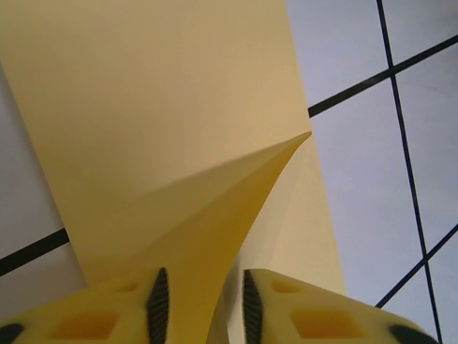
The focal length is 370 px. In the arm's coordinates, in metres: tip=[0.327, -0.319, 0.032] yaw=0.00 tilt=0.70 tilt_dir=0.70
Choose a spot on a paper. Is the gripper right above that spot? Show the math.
Paper: at (140, 36)
Going straight down, the gripper lands at: (167, 262)
Offset right in the image ≈ -0.008 m
Offset up in the image ≈ 0.066 m
Image right, in the arm's axes = (cos(yaw), sin(yaw)) = (cos(0.00), sin(0.00)) = (1.000, 0.000)
Image up, in the arm's axes = (-sin(yaw), cos(yaw)) = (0.000, 1.000)
Move = offset right × image right + offset up × image up = -0.008 × (1.000, 0.000) + 0.066 × (0.000, 1.000) = (-0.008, 0.066) m
Target = tip + move = (0.327, -0.319) + (-0.008, 0.066) = (0.319, -0.253) m
Length of the move = √((-0.008)² + 0.066²) = 0.066 m
Lined up (within 0.02 m)? 0.066 ≥ 0.02, so no
